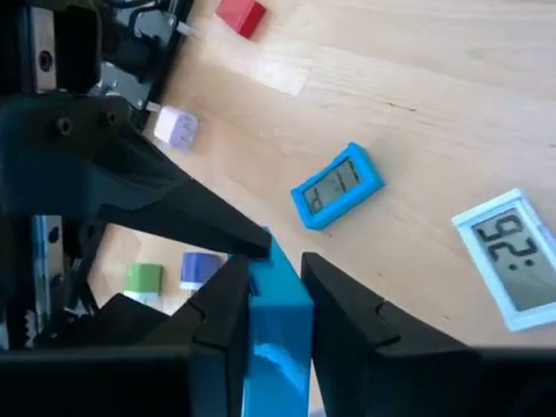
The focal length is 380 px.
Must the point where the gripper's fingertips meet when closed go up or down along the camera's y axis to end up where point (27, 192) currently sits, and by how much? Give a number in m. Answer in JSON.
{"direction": "up", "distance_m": 0.022}

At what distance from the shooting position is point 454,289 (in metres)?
0.224

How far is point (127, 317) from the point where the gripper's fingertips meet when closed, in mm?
82

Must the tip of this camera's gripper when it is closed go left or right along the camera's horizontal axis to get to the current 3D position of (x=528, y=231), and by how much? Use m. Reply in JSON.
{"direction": "right", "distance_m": 0.122}

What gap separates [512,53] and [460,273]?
0.128 metres

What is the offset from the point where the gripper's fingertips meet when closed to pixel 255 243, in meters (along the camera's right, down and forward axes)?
(-0.007, -0.007, 0.004)

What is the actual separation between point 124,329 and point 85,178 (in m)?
0.070

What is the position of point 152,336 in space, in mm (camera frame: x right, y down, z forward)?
(-21, 21, 61)

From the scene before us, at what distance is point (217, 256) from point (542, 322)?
0.251m

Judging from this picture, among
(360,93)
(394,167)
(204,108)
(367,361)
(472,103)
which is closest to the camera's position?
(367,361)

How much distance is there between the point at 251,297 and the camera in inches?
3.40

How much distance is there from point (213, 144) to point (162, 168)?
0.278 m

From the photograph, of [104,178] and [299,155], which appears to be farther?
[299,155]

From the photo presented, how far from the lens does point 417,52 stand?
0.262 meters

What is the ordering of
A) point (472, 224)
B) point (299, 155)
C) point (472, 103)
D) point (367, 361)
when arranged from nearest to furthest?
point (367, 361), point (472, 224), point (472, 103), point (299, 155)

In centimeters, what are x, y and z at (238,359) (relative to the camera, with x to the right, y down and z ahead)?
(-0.8, 3.0, 7.4)

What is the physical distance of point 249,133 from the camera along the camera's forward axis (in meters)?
0.362

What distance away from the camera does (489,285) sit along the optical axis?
202 millimetres

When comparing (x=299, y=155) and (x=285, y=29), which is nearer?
(x=299, y=155)

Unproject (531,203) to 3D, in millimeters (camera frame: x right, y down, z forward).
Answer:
(131, -3, 207)

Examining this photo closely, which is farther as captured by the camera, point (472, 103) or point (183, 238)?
point (472, 103)

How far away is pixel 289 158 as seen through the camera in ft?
1.063

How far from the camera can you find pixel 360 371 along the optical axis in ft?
0.220

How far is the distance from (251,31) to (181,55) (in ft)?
0.447

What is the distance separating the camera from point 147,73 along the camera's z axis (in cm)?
48.1

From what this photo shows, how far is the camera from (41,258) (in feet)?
0.436

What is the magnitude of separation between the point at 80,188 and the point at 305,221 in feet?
0.638
